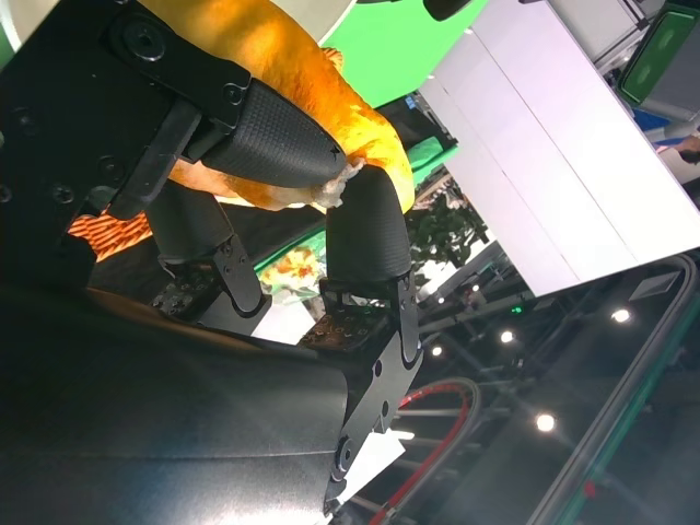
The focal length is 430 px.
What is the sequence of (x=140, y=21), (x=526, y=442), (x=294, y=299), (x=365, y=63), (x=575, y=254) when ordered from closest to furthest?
(x=140, y=21) → (x=365, y=63) → (x=294, y=299) → (x=575, y=254) → (x=526, y=442)

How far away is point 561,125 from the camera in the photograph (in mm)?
2183

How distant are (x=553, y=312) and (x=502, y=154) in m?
3.607

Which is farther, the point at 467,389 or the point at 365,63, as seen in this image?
the point at 467,389

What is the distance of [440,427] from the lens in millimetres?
5107

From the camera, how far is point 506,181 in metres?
2.532

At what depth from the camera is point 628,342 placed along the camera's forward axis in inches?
157.89

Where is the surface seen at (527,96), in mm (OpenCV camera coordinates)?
(911, -874, 2234)

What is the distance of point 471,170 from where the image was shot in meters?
2.674

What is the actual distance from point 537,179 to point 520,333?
3.591 meters

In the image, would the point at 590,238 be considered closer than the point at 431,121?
No

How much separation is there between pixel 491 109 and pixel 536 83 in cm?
28.8

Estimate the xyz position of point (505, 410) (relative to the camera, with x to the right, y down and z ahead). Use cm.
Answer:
(155.7, 154.8, 438.5)

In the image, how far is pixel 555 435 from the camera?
3584 millimetres

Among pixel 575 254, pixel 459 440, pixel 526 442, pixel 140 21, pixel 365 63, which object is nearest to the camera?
pixel 140 21

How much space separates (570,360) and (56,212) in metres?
4.963

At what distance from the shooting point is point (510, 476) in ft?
11.471

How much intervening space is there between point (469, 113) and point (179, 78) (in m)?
2.679

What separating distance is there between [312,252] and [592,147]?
177.7 cm

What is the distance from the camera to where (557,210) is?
94.53 inches

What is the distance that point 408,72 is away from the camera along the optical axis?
0.744m

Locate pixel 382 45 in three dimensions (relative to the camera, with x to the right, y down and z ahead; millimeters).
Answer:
(37, -300, 585)

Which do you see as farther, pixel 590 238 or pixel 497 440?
pixel 497 440
